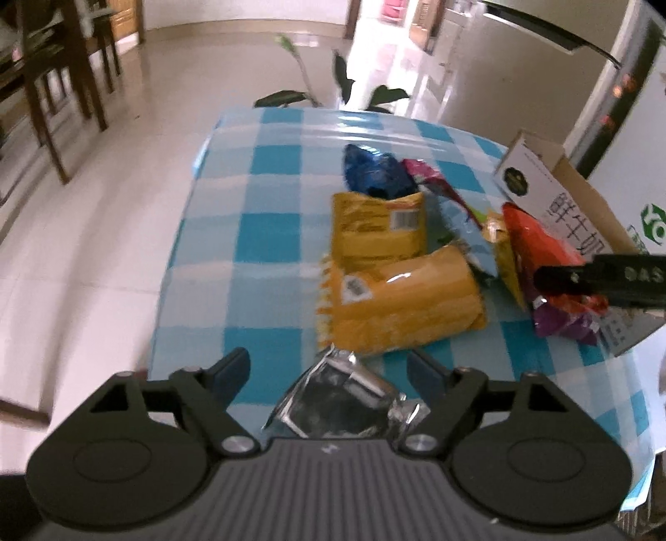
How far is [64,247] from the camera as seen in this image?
54.4cm

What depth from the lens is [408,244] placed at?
0.756 ft

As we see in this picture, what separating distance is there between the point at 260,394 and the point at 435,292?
132 millimetres

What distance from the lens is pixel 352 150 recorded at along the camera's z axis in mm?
265

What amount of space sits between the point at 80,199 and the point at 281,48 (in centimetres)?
156.3

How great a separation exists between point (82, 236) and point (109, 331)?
0.292 meters

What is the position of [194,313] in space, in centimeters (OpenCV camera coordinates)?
(-10.1, 2.5, 21.5)

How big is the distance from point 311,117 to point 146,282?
438mm

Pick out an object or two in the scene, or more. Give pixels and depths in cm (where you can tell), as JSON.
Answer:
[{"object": "blue-checked table", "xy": [257, 234], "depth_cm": 26.0}, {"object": "crumpled silver packet", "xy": [346, 400]}]

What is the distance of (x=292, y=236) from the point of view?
0.263 m

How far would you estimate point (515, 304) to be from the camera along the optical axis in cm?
25.1

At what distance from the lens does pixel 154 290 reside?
1.750 ft

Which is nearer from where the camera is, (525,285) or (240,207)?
(525,285)

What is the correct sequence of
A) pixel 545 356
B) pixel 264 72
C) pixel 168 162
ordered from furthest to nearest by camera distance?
pixel 264 72
pixel 168 162
pixel 545 356

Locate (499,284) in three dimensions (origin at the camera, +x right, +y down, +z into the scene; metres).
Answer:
(0.159, 0.004, 0.260)

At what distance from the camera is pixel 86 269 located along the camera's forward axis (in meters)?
0.526

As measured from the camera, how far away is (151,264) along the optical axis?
563 millimetres

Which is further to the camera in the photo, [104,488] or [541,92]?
[541,92]
